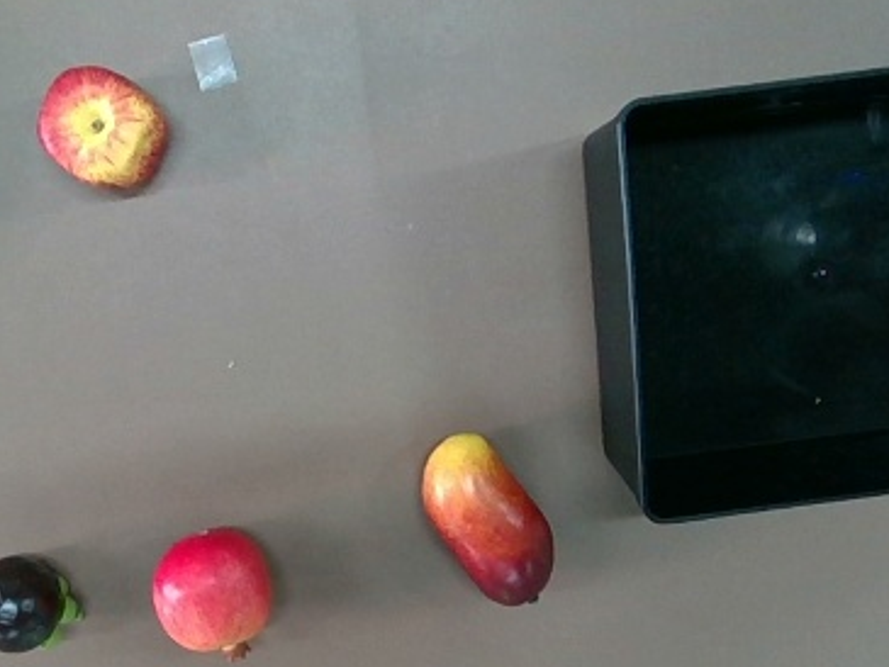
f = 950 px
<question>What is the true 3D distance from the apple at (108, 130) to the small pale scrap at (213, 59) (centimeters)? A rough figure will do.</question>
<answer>9 centimeters.</answer>
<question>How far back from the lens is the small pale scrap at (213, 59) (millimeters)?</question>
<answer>590 millimeters.</answer>
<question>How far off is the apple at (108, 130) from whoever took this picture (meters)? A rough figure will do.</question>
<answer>0.54 meters.</answer>
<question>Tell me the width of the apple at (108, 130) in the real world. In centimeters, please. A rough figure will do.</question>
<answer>7 centimeters.</answer>
